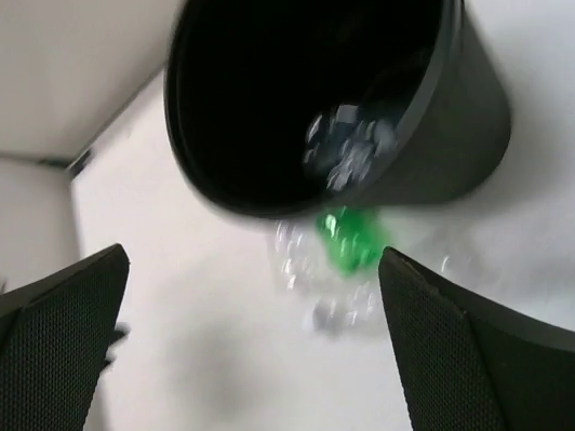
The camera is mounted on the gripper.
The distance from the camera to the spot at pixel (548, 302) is 40.3 cm.
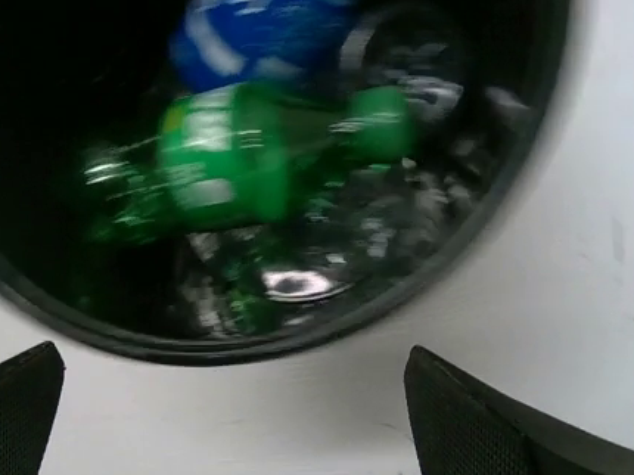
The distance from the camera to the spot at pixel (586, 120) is 44.7 cm.
